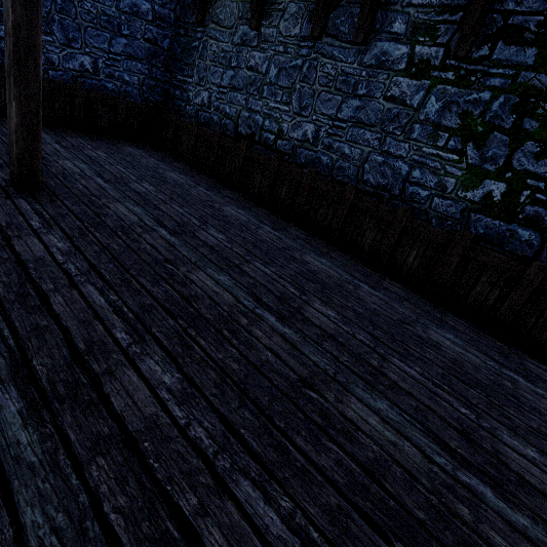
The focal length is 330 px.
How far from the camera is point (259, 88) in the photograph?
23.8 ft

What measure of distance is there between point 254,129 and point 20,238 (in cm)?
562

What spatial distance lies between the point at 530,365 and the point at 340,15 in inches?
247

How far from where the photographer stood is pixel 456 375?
326 centimetres

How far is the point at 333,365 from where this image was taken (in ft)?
9.15

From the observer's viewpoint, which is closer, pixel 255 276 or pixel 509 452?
pixel 509 452

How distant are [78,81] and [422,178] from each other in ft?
25.9

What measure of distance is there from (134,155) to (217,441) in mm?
7482

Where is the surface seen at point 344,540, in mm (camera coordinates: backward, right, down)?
(-1582, 343, 1297)

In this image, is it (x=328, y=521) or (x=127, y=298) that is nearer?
(x=328, y=521)

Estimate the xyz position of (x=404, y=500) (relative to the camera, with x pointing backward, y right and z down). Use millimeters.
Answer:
(-1868, 751, 1300)

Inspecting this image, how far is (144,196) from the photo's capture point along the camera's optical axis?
5283 millimetres

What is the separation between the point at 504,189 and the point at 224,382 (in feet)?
15.3

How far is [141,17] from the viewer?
805 centimetres

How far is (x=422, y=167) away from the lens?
5.25m

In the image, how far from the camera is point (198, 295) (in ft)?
10.3

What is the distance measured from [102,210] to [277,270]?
239 centimetres

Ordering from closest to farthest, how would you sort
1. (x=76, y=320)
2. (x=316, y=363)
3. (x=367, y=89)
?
(x=76, y=320)
(x=316, y=363)
(x=367, y=89)

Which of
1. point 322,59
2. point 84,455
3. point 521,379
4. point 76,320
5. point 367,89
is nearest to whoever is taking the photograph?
point 84,455

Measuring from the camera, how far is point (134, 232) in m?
3.97

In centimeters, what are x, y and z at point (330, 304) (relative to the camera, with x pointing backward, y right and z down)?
(-382, 67, 36)

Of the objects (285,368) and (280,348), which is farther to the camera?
(280,348)

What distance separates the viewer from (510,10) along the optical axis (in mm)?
4317
